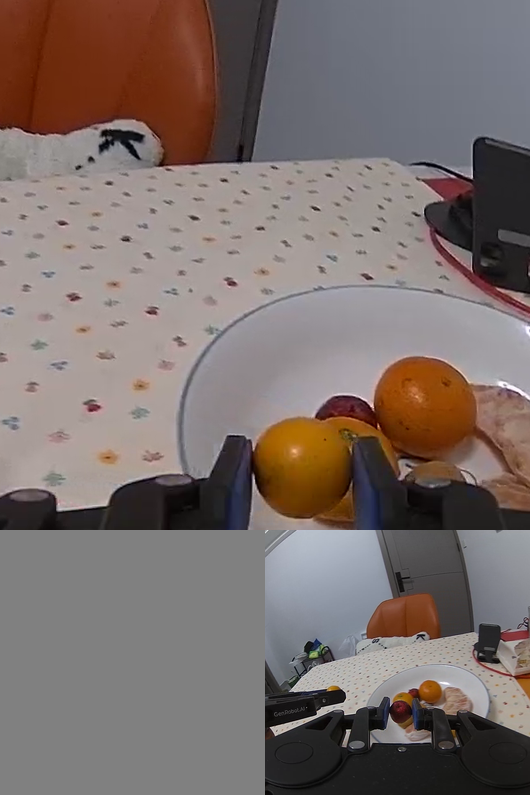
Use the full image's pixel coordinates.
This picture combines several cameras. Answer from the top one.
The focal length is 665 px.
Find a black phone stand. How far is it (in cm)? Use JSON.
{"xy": [513, 218], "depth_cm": 44.8}
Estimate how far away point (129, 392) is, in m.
0.285
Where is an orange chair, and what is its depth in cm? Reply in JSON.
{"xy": [28, 49], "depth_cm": 70.6}
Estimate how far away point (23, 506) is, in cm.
9.4
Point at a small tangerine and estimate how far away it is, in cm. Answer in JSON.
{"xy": [304, 469], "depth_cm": 14.5}
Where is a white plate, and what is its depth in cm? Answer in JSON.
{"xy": [313, 316], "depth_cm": 30.0}
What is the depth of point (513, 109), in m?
1.073
